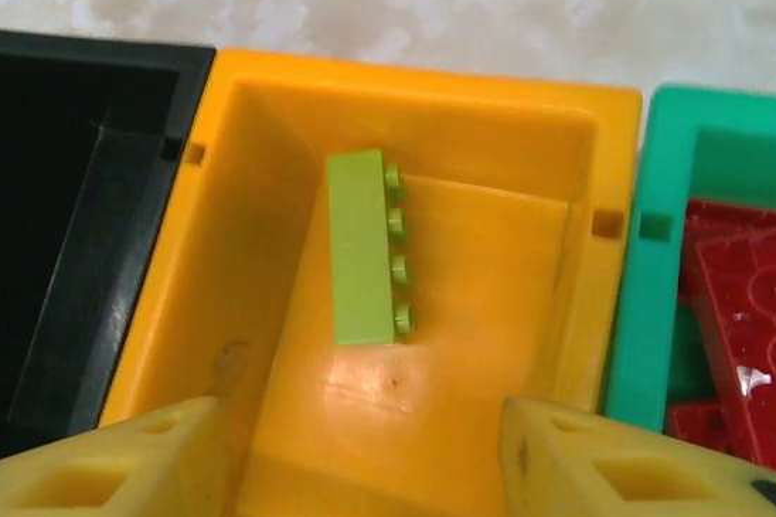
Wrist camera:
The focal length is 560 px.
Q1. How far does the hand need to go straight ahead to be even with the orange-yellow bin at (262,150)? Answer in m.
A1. 0.108m

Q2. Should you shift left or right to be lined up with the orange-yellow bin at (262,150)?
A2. Left

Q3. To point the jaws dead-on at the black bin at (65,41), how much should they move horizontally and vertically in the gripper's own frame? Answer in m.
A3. Left 0.102m; up 0.043m

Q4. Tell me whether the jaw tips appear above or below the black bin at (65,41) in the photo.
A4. Below

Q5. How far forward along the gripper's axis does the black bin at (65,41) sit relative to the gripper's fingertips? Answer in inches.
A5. 5.1in

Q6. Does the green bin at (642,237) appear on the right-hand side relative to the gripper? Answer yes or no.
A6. Yes

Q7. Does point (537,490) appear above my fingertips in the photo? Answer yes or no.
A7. No

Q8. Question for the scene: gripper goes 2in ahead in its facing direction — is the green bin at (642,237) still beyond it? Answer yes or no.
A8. No

